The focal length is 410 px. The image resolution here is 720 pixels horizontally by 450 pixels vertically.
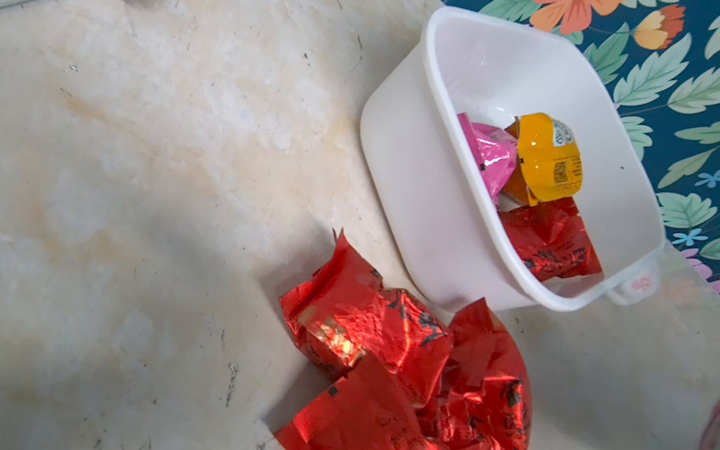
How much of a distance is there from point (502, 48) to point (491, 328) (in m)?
0.191

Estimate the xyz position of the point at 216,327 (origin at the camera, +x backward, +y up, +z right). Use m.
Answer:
(-0.163, -0.041, -0.061)

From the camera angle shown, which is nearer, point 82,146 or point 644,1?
point 82,146

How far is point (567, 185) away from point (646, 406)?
0.777 ft

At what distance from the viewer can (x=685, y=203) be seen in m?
0.631

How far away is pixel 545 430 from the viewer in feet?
0.989

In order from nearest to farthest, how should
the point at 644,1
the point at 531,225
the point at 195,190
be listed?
1. the point at 195,190
2. the point at 531,225
3. the point at 644,1

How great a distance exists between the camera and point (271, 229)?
0.202 metres

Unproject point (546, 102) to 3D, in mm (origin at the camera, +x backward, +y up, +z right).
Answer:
(-386, 89, 141)

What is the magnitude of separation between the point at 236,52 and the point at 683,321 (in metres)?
0.577

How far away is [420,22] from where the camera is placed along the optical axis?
392 mm

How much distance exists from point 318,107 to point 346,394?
0.548 feet

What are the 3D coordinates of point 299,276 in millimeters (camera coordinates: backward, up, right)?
(-203, -24, -32)

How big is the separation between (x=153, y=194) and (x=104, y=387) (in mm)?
78

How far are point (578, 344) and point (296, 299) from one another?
286mm

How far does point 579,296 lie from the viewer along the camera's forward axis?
9.29 inches

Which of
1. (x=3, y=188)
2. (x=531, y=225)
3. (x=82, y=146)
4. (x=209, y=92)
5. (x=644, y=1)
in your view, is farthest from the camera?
(x=644, y=1)

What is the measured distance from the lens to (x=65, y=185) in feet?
0.458

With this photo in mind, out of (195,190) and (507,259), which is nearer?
(195,190)

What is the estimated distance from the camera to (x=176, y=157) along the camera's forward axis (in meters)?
0.179

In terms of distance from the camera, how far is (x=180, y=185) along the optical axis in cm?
17.5

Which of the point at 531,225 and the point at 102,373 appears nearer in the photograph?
the point at 102,373

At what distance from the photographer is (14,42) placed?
0.145m
